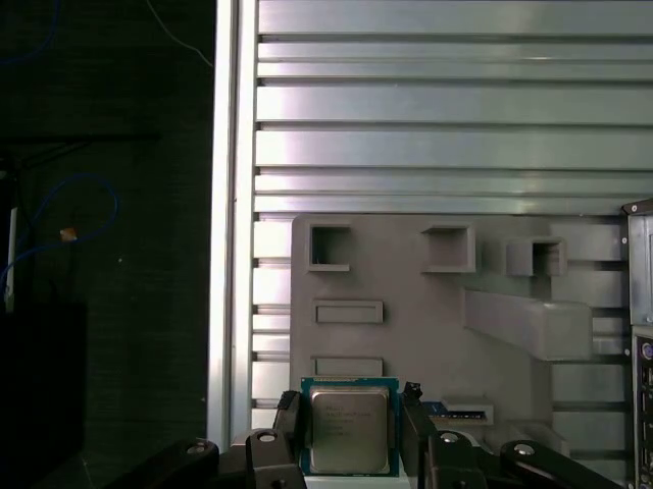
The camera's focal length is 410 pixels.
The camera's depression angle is 87 degrees.
